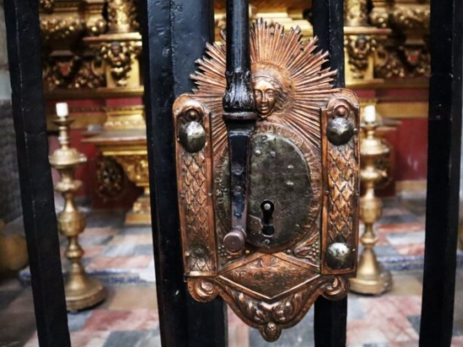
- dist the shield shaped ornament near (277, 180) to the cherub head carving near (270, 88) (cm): 10.7
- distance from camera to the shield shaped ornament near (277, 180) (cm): 91.0
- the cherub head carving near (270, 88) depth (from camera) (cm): 88.5
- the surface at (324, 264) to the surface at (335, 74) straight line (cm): 22.0
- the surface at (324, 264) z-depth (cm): 92.3
